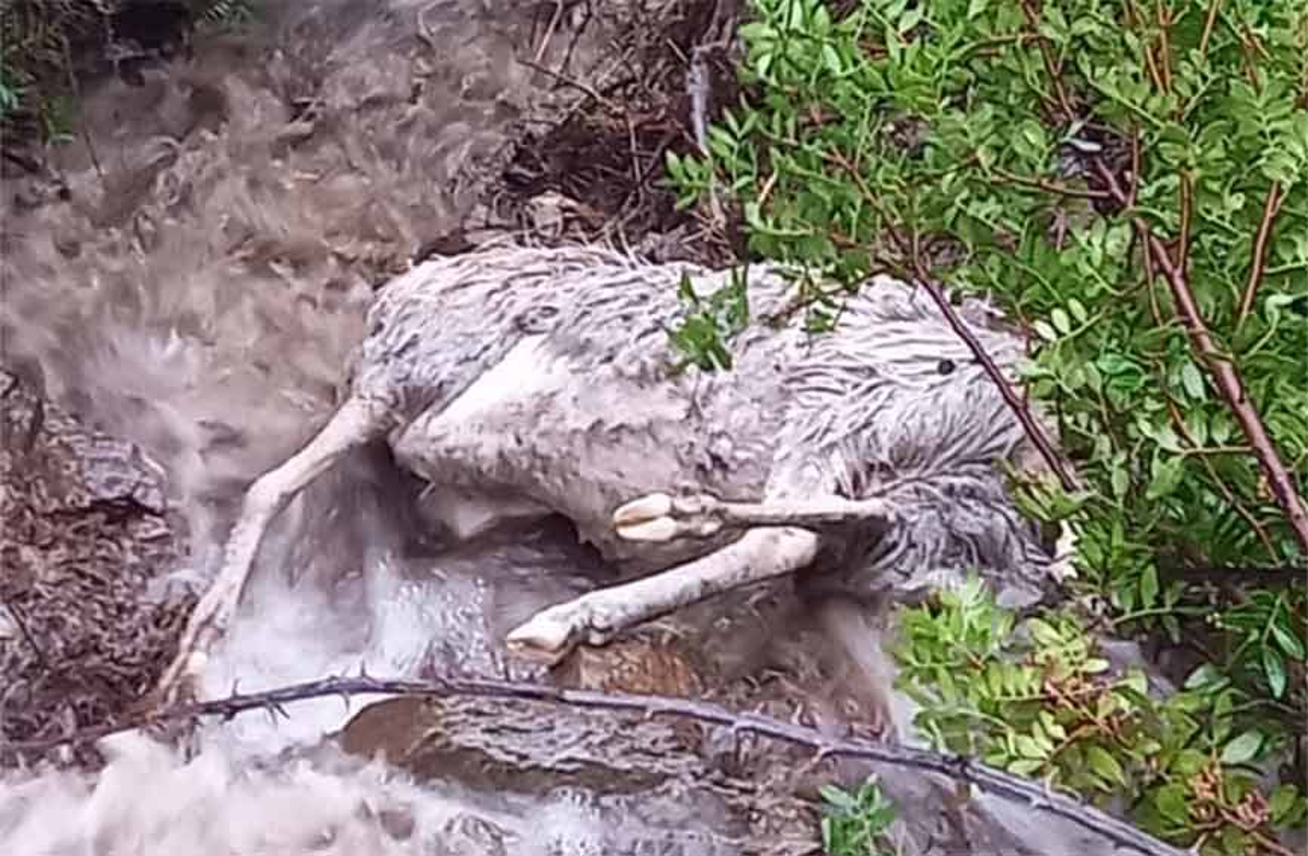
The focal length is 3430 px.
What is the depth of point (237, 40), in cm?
507.5
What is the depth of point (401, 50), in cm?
513.1
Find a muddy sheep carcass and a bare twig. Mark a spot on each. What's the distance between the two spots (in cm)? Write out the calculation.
Muddy sheep carcass: pixel (671, 438), depth: about 404.9 cm
Bare twig: pixel (964, 334), depth: about 361.8 cm
Gap across the image: about 32.6 cm
Depth gap = 404.9 - 361.8 = 43.1 cm
Straight-line distance = sqrt(gap across the image^2 + depth gap^2) = sqrt(32.6^2 + 43.1^2) = 54.0 cm
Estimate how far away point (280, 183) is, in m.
4.935
